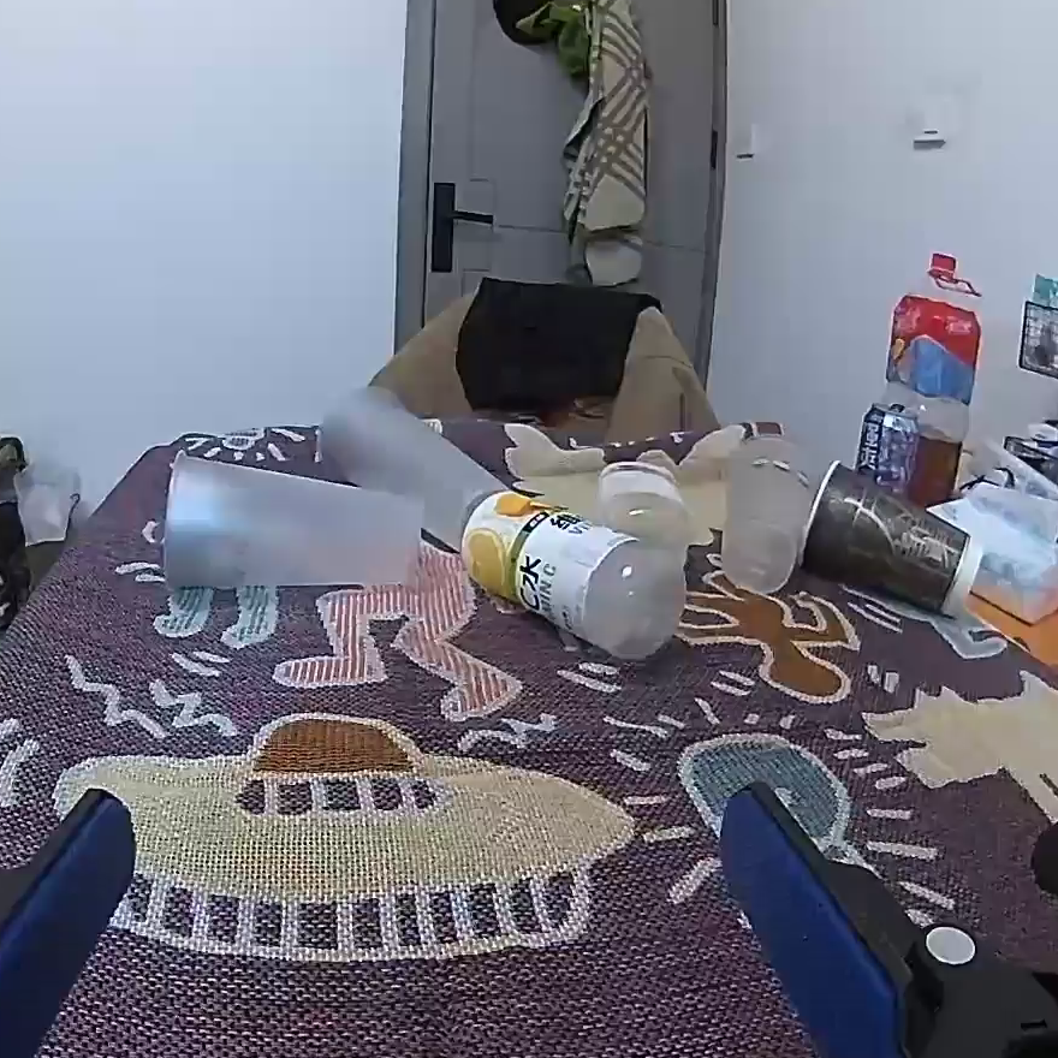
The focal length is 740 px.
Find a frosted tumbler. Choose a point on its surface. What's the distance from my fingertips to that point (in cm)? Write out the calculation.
Where the fingertips would meet: pixel (422, 780), depth ≈ 13.1 cm
Frosted tumbler: pixel (233, 524), depth ≈ 42.0 cm
Forward = object depth - fingertip depth = 42.0 - 13.1 = 28.9 cm
Right of the fingertips ≈ -11.0 cm
Down from the fingertips ≈ -7.1 cm
Straight-line distance = √(forward² + right² + down²) = √(28.9² + (-11.0)² + (-7.1)²) = 31.7 cm
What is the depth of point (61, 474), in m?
1.862
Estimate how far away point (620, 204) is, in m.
1.600
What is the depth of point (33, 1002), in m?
0.071
